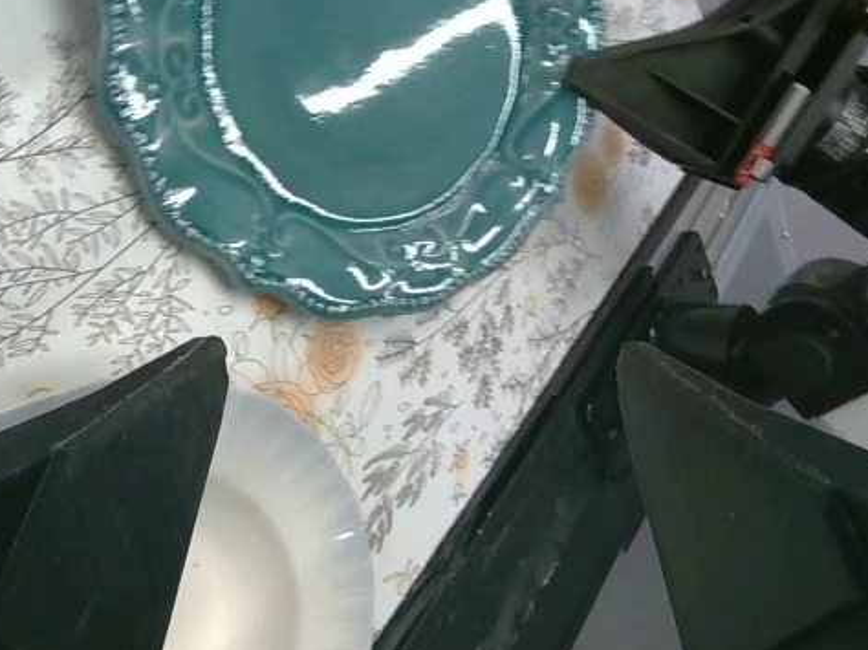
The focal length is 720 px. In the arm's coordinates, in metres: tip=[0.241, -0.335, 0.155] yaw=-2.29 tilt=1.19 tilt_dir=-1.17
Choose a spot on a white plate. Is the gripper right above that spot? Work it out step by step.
White plate: at (249, 575)
Where the gripper would land: (131, 353)
Offset right in the picture ≈ 0.037 m
Offset up in the picture ≈ -0.076 m
Picture right, in the arm's axes = (cos(yaw), sin(yaw)) = (cos(-2.29), sin(-2.29)) = (-0.659, -0.752)
Picture up, in the arm's axes = (-sin(yaw), cos(yaw)) = (0.752, -0.659)
Move = offset right × picture right + offset up × picture up = 0.037 × (-0.659, -0.752) + (-0.076) × (0.752, -0.659) = (-0.082, 0.022) m
New position = tip + move = (0.241, -0.335) + (-0.082, 0.022) = (0.159, -0.313) m
Length of the move = √((-0.082)² + 0.022²) = 0.085 m
Lined up (within 0.02 m)? 0.085 ≥ 0.02, so no
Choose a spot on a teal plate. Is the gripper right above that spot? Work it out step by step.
Teal plate: at (350, 63)
Where the gripper would land: (131, 353)
Offset right in the picture ≈ 0.065 m
Offset up in the picture ≈ 0.111 m
Picture right, in the arm's axes = (cos(yaw), sin(yaw)) = (cos(-2.29), sin(-2.29)) = (-0.659, -0.752)
Picture up, in the arm's axes = (-sin(yaw), cos(yaw)) = (0.752, -0.659)
Move = offset right × picture right + offset up × picture up = 0.065 × (-0.659, -0.752) + 0.111 × (0.752, -0.659) = (0.041, -0.122) m
New position = tip + move = (0.241, -0.335) + (0.041, -0.122) = (0.282, -0.457) m
Length of the move = √(0.041² + (-0.122)²) = 0.129 m
Lined up (within 0.02 m)? 0.129 ≥ 0.02, so no
